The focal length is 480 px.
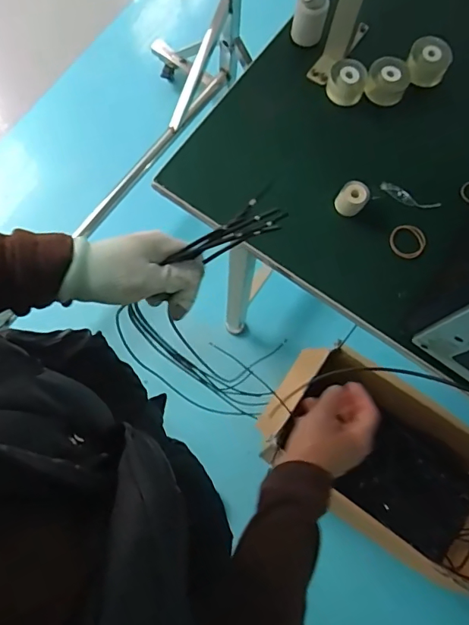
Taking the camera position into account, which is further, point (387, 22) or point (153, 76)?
point (153, 76)

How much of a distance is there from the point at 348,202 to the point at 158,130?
3.538 ft

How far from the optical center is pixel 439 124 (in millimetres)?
671

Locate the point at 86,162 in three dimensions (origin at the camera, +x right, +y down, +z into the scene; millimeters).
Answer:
(-470, -477, 1528)

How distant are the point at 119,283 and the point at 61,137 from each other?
1.320m

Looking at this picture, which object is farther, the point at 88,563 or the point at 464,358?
the point at 464,358

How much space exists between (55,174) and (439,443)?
134.4 cm

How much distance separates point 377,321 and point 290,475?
0.259 metres

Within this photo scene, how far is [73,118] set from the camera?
1.496 metres

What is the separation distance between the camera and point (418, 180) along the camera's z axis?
26.66 inches

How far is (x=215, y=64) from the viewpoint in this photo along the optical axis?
1.278 meters

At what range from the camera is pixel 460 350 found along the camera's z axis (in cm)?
49.0

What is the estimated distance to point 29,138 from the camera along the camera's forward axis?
1.475 metres

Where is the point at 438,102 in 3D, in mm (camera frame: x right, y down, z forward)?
(284, -293, 670)

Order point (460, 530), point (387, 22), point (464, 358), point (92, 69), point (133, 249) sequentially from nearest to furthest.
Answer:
1. point (133, 249)
2. point (464, 358)
3. point (387, 22)
4. point (460, 530)
5. point (92, 69)

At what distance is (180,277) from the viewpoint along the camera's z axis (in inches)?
15.55

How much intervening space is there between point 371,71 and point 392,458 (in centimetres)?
89.3

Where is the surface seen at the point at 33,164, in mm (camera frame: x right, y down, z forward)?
(-627, -461, 1493)

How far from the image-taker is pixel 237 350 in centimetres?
130.3

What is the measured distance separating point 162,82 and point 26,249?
132.0 centimetres

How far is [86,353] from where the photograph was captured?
0.436 m

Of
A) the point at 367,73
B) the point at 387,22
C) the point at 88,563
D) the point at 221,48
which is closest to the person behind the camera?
the point at 88,563

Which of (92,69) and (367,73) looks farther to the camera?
(92,69)
